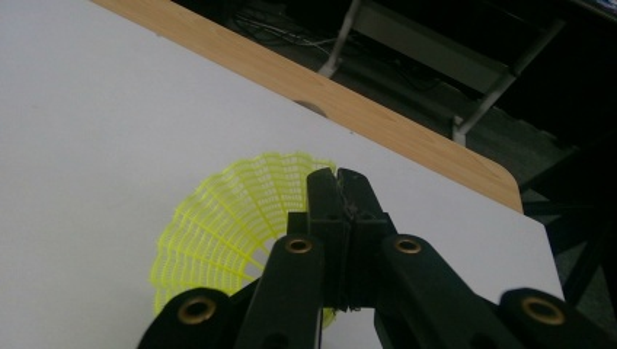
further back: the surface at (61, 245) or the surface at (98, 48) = surface at (98, 48)
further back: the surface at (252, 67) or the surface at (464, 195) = surface at (252, 67)
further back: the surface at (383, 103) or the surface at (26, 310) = surface at (383, 103)
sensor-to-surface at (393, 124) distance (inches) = 14.1
